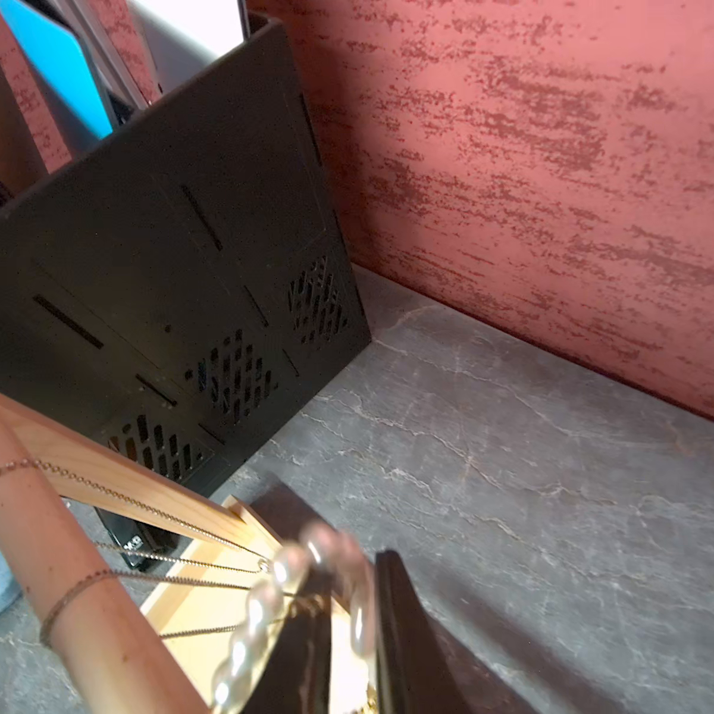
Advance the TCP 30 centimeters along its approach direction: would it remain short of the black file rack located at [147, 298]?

No.

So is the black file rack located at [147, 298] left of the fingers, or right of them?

Left.

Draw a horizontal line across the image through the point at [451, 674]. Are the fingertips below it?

No.

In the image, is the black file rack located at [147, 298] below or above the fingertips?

Above.

